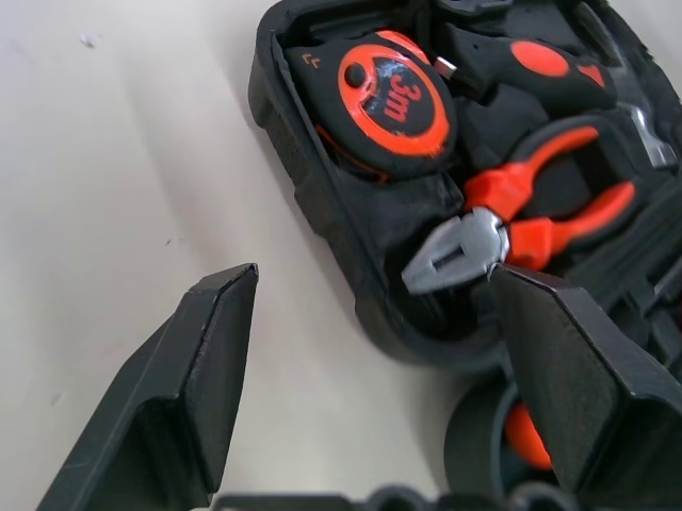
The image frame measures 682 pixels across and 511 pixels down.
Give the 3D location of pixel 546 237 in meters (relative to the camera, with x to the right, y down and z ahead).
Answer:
(0.080, -0.008, 0.164)

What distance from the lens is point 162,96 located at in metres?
0.152

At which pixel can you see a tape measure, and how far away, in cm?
(389, 98), 15.7 cm

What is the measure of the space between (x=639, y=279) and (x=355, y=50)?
0.510 ft

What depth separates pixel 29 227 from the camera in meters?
0.123

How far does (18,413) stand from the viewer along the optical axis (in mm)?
108

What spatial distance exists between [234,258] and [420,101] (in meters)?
0.092

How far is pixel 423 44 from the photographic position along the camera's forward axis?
189 millimetres

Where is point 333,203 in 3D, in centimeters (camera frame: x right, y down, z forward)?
(-0.3, -1.8, 13.9)

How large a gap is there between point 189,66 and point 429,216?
0.353 feet

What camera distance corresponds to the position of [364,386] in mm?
146

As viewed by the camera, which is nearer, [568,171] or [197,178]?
[197,178]

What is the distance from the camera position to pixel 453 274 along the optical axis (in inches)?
5.84

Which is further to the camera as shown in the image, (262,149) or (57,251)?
(262,149)

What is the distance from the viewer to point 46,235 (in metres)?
0.124

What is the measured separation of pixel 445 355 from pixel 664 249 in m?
0.136

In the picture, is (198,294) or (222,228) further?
(222,228)

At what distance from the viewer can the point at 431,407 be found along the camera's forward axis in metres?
0.154
